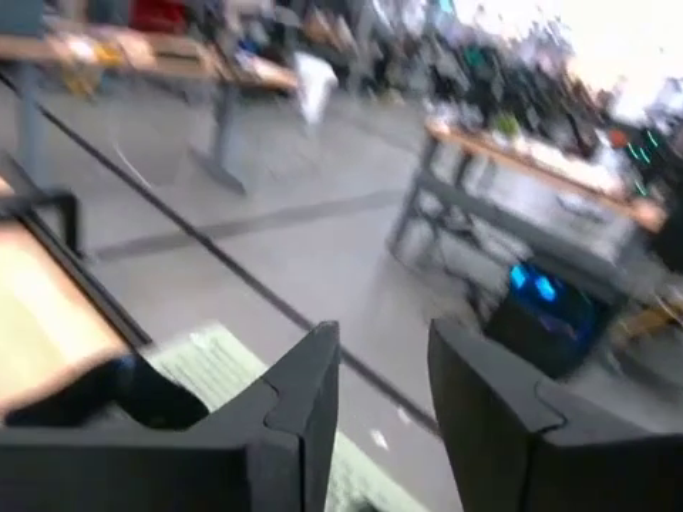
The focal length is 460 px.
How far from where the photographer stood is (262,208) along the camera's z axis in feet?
9.87

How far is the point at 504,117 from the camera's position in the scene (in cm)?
249.5

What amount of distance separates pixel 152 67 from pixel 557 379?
249.9 cm

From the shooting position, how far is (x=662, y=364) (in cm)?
238.5

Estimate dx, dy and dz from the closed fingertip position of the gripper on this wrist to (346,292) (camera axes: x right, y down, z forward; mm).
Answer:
(15, 170, 2299)

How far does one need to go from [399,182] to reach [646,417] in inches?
103.76

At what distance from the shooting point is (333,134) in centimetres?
500.7

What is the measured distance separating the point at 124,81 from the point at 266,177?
1.91 meters

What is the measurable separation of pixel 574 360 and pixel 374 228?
4.981ft

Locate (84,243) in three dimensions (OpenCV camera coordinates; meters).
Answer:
(-1.212, -0.057, 2.141)

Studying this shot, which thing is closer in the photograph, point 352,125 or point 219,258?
point 219,258

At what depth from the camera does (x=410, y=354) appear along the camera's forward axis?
2.10 m

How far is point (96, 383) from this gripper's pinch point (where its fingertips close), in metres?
0.25

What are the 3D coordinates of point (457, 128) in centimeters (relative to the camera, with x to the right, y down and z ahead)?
(63.7, -70.2, 255.0)

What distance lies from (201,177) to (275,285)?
4.203 feet

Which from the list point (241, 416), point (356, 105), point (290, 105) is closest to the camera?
point (241, 416)

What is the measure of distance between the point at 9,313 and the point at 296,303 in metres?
1.67

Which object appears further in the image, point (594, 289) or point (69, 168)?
point (69, 168)

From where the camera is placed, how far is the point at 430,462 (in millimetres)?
1604

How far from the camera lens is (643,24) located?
379.4 centimetres

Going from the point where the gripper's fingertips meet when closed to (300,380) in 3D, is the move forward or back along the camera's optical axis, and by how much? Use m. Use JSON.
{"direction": "back", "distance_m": 0.037}

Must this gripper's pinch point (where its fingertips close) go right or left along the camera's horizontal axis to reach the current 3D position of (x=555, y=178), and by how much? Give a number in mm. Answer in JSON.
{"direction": "right", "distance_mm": 1028}

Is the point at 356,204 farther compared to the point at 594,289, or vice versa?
the point at 356,204

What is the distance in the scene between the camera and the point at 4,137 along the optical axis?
2.76 m

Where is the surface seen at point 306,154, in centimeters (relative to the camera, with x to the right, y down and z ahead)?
(-31.8, -91.7, 415.9)

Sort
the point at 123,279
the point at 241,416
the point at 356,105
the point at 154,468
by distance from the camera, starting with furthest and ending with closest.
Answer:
the point at 356,105, the point at 123,279, the point at 241,416, the point at 154,468

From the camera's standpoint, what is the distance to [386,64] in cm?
589.7
